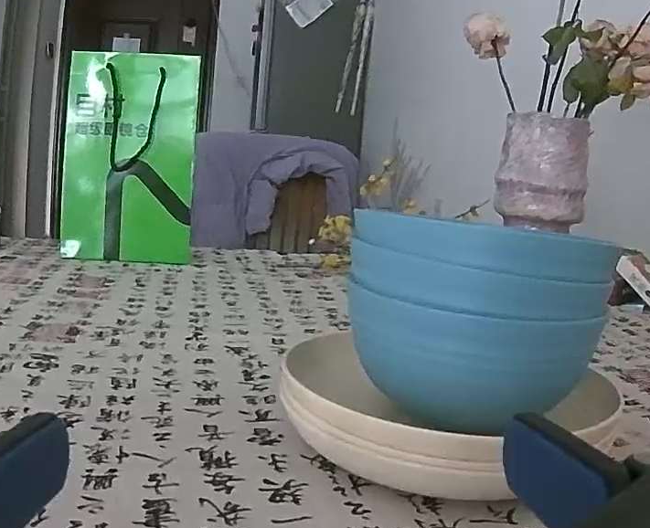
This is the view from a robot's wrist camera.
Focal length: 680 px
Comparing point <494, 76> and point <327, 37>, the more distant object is point <327, 37>.
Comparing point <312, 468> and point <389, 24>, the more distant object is point <389, 24>.
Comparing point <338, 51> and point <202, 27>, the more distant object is point <202, 27>.
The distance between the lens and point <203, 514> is 0.30 m.
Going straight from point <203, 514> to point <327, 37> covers 3.42 m.
